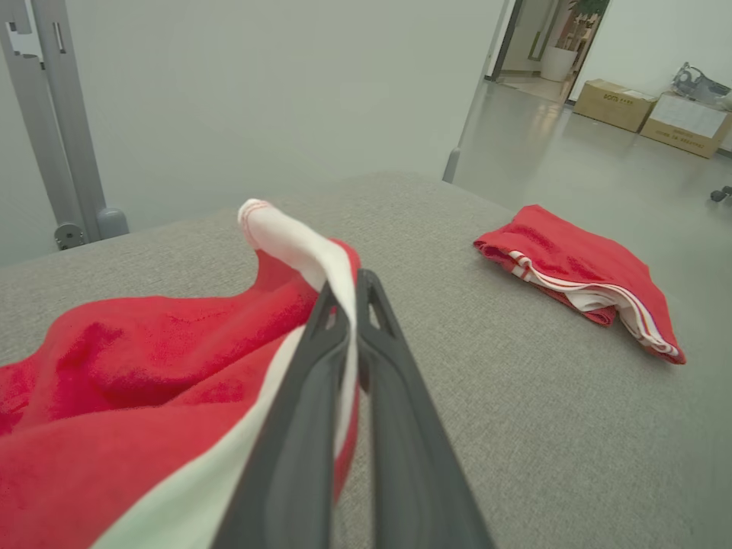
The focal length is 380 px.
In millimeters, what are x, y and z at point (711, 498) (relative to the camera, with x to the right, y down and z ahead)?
(212, 138, 230)

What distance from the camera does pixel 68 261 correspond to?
0.814 feet

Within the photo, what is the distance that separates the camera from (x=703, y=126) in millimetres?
2706

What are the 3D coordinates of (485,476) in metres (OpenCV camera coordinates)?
(0.065, 0.110, 0.208)

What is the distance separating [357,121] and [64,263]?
2.067ft

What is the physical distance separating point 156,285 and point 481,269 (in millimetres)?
274

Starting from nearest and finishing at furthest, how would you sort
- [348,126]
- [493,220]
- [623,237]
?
[493,220]
[348,126]
[623,237]

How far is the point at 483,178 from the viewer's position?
5.873 ft

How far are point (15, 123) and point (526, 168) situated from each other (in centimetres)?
209.9

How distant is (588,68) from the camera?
320.3 centimetres

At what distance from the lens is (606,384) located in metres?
0.28

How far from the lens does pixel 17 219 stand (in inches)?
17.31

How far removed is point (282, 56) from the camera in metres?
0.57

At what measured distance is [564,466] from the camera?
8.66 inches

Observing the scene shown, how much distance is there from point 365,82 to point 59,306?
66.9 cm

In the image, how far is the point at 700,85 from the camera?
2.75 metres

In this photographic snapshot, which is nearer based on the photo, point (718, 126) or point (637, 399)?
point (637, 399)

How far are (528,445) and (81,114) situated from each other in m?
0.58

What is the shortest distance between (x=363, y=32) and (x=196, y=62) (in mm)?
312

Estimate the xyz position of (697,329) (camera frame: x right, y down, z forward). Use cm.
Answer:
(31.6, 5.2, 36.3)

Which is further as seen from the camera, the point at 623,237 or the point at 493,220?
the point at 623,237

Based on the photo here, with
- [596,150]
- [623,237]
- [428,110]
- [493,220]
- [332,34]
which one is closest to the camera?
[493,220]

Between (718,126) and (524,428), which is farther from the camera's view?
(718,126)
